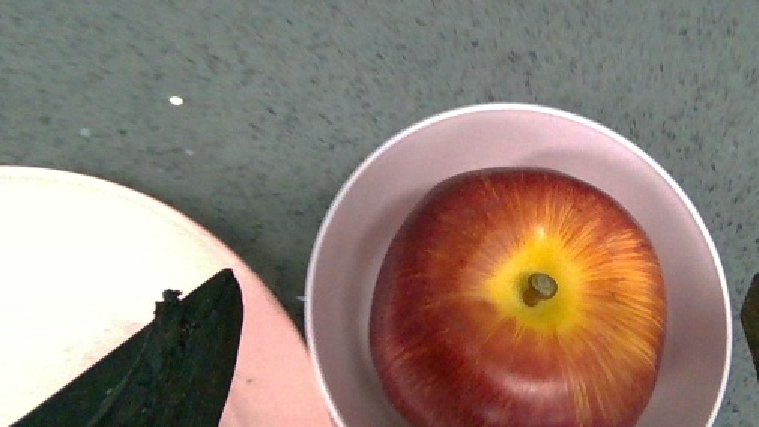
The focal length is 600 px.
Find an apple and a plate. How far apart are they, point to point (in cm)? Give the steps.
Apple: at (517, 314), depth ≈ 13.7 cm
Plate: at (66, 259), depth ≈ 19.6 cm
Difference across the image ≈ 14.0 cm
Depth difference = 19.6 - 13.7 = 5.9 cm
Straight-line distance = √(difference across the image² + depth difference²) = √(14.0² + 5.9²) = 15.2 cm
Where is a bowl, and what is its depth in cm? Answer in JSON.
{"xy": [498, 134], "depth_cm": 19.2}
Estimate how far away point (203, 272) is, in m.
0.186
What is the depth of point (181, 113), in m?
0.230
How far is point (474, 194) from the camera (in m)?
0.150
